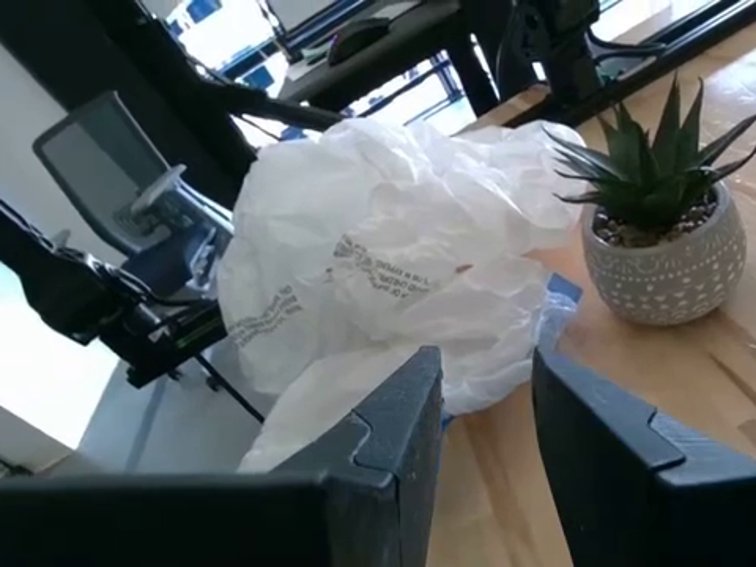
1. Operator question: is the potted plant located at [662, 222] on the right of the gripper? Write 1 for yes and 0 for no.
1
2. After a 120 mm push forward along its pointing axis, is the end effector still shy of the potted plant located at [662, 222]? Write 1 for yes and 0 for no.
1
